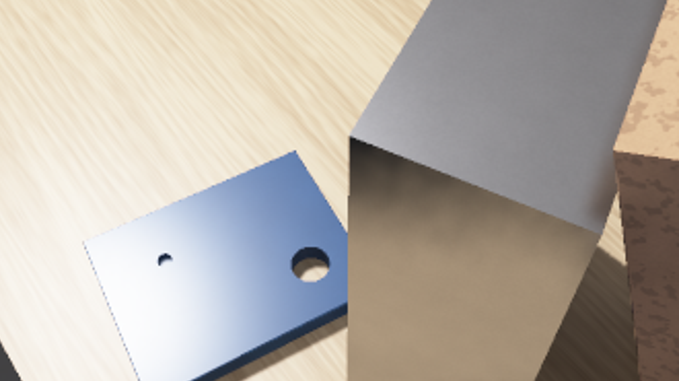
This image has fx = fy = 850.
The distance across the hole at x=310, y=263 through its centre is 1.6 cm.
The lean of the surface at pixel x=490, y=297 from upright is 0 deg.
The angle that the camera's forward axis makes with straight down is 33 deg.
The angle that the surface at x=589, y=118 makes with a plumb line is 90 deg.
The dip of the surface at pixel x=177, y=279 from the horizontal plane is 1 deg.
